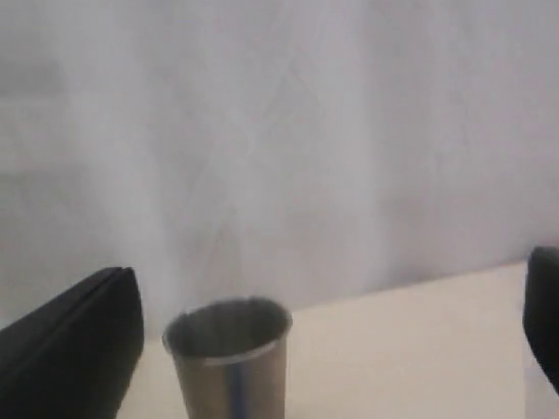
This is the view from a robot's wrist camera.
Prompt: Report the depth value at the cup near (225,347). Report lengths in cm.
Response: 38.9 cm

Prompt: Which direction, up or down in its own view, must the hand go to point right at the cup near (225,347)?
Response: Down

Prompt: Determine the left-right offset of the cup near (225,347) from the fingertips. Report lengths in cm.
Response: Left by 7.8 cm

